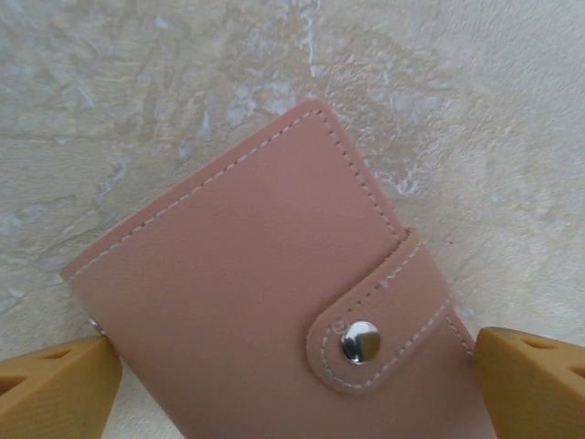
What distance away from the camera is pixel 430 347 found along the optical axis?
0.09 metres

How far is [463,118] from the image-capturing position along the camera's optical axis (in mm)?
110

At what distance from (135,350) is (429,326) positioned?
71 mm

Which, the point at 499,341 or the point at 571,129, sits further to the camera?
the point at 571,129

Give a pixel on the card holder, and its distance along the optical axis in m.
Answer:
(248, 303), 0.083 m

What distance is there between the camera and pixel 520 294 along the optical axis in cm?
11.7

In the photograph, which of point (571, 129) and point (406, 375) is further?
point (571, 129)

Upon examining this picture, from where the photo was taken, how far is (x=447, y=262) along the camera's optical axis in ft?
0.37

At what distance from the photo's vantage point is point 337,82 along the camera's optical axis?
0.344 ft

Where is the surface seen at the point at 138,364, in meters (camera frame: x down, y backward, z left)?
(0.035, -0.083, 0.035)

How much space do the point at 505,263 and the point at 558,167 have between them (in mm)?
36

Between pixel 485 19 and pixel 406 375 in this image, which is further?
pixel 485 19

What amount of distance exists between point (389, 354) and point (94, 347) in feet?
0.23

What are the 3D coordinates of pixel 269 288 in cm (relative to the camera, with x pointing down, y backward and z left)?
(1.7, -8.3, 0.5)

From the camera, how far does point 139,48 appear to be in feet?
0.32

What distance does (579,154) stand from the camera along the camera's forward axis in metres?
0.12

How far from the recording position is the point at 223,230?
3.22 inches

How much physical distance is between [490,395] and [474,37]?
0.336 ft

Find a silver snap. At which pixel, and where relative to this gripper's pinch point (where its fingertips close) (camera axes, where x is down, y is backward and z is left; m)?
[361, 341], offset (-0.005, 0.010, -0.016)
